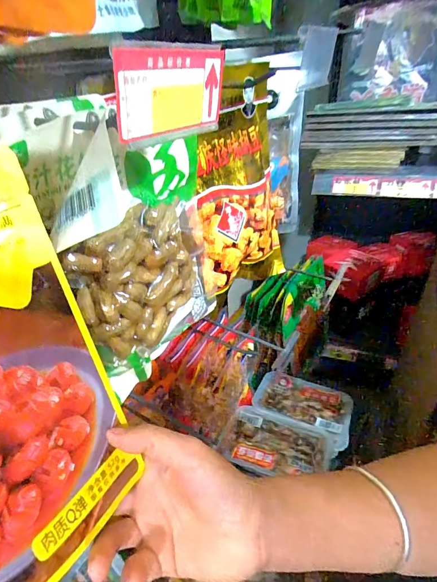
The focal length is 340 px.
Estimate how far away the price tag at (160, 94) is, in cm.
18.5
